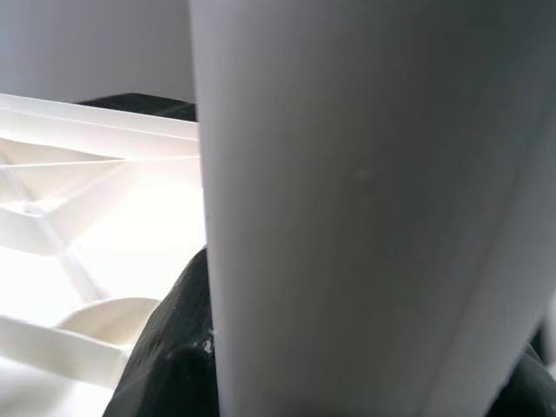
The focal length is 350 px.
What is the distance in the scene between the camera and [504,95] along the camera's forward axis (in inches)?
1.82

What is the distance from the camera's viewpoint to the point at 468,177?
0.05 metres

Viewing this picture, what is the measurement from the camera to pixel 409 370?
64mm

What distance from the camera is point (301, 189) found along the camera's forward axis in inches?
2.08

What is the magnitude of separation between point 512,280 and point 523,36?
0.126 ft

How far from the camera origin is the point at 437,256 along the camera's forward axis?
0.06 m

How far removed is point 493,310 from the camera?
61 mm

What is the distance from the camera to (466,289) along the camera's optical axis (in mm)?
58

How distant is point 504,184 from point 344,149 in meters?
0.03

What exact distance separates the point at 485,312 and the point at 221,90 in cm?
5.8

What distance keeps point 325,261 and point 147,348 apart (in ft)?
0.12

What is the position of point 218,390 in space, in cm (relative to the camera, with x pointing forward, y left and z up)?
(6.6, 1.1, -3.5)

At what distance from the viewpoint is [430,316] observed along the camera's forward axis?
59mm

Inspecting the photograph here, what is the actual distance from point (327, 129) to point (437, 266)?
2.8cm

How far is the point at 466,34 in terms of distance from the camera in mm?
43

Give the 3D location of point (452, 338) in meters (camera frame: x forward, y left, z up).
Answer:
(0.062, -0.031, -0.024)

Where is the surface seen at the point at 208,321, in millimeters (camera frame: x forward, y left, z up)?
(64, 13, -21)
